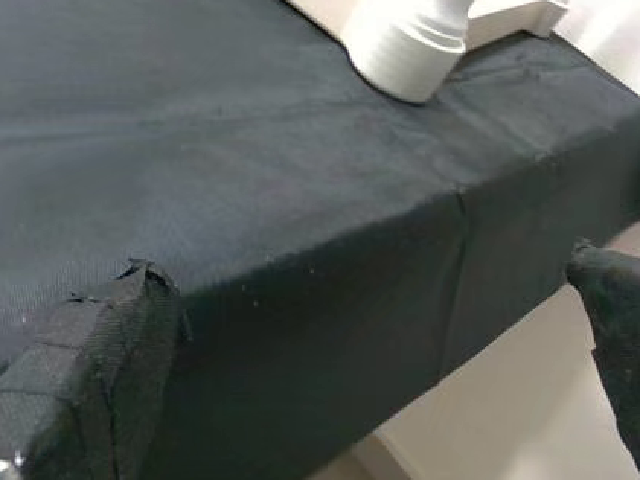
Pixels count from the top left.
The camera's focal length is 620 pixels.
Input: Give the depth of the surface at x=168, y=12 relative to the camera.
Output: 26.4 centimetres
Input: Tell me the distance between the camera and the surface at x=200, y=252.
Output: 16.7 centimetres
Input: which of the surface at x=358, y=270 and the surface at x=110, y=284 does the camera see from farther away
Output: the surface at x=358, y=270
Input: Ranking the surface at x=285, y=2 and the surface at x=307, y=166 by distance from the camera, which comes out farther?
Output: the surface at x=285, y=2
